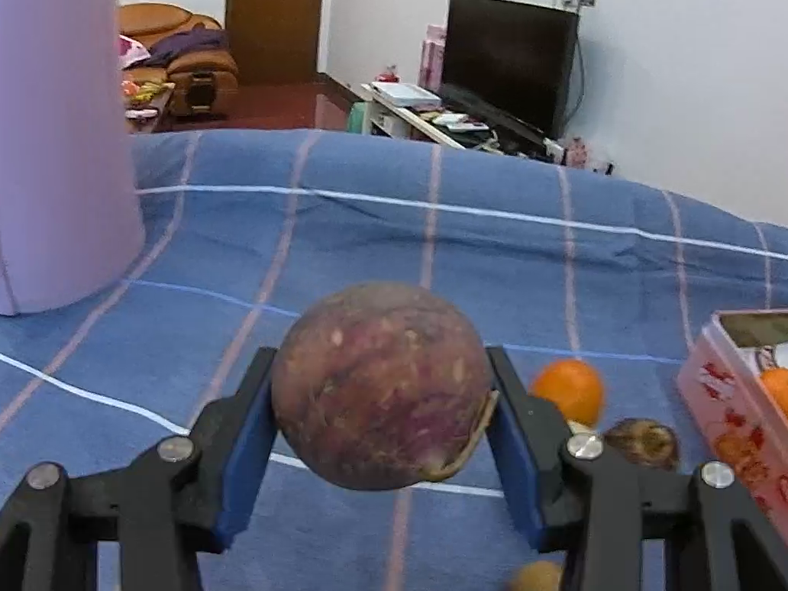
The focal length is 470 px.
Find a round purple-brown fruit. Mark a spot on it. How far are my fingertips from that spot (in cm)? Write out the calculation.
Where the fingertips would meet: at (379, 361), depth ≈ 13.1 cm
Round purple-brown fruit: at (380, 386), depth ≈ 8.3 cm
Forward = object depth - fingertip depth = 8.3 - 13.1 = -4.8 cm
Right of the fingertips ≈ 0.0 cm
Down from the fingertips ≈ -0.8 cm
Straight-line distance = √(forward² + right² + down²) = √((-4.8)² + 0.0² + (-0.8)²) = 4.9 cm
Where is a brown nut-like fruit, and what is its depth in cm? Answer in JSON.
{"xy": [644, 444], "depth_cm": 16.5}
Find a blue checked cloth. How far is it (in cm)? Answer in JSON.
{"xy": [241, 253], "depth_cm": 29.0}
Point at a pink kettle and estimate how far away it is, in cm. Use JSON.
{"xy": [35, 115], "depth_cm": 18.3}
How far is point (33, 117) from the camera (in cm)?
18.2
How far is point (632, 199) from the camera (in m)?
0.30
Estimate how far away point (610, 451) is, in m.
0.07
